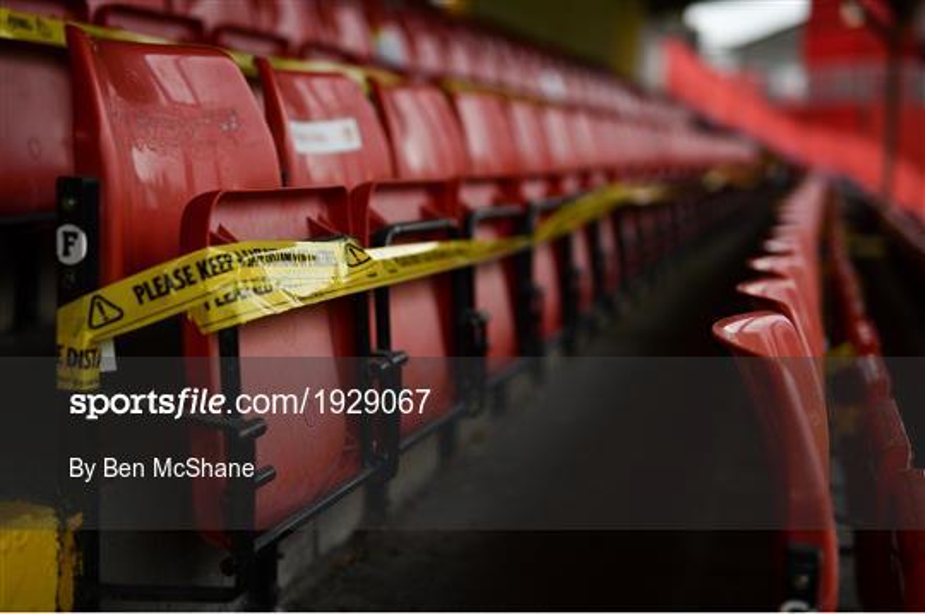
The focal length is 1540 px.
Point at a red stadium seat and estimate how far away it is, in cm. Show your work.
Pixel: (216, 206)
Edge pixels: (134, 45), (322, 494)
Span in the image = sqrt((322 - 134)**2 + (494 - 45)**2) = 487 px
True span ~ 61.4 cm
Depth = focal length * true span / span in the image = 1540 * 61.4 / 487 = 194.2 cm
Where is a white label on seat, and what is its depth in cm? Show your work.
Pixel: (326, 136)
Edge pixels: (293, 136), (358, 136)
Span in the image = 358 - 293 = 65 px
True span ~ 10.0 cm
Depth = focal length * true span / span in the image = 1540 * 10.0 / 65 = 236.9 cm
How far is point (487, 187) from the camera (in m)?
2.816
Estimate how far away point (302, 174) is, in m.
2.276
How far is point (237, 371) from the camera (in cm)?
177.3
